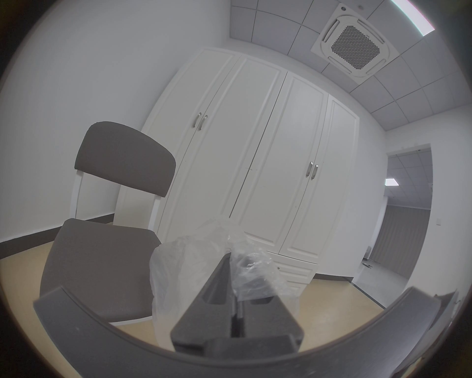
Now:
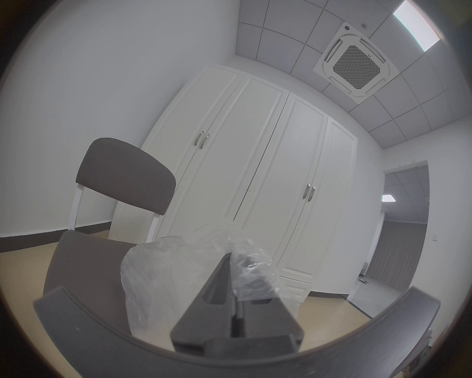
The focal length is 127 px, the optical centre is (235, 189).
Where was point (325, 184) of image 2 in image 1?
[327, 162]
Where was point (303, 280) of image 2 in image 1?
[309, 261]
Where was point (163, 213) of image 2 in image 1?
[164, 195]
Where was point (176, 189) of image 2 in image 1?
[177, 171]
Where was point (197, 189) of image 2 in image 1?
[198, 170]
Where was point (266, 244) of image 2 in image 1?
[270, 223]
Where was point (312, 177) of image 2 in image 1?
[314, 155]
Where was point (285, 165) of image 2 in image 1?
[286, 143]
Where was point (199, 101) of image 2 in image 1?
[195, 84]
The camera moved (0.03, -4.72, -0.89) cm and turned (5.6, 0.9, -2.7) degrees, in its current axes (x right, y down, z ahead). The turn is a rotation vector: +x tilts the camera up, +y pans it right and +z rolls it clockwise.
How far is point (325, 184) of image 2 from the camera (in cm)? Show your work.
Match in image 1: (327, 162)
Lens distortion: too large to triangulate
Depth by eye ~ 81.5 cm
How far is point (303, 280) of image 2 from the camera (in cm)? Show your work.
Match in image 1: (309, 261)
Lens distortion: too large to triangulate
Depth by eye ~ 75.1 cm
